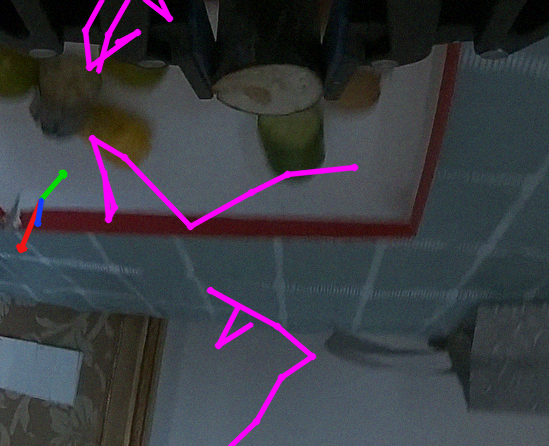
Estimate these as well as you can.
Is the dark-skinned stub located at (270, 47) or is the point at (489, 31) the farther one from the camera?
The more distant is the dark-skinned stub located at (270, 47).
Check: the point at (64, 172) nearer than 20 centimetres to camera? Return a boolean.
False
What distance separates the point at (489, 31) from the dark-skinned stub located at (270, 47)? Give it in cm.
Around 6 centimetres.
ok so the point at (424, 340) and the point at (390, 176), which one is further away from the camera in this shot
The point at (424, 340) is further.
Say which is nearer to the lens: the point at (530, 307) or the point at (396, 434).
The point at (530, 307) is closest.
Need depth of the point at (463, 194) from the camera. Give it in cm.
I'd estimate 33 centimetres.
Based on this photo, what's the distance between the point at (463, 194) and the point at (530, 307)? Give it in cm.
I'd say 23 centimetres.
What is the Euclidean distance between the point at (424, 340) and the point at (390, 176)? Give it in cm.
40 centimetres or so.
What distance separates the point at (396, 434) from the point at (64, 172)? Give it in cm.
That's roughly 64 centimetres.
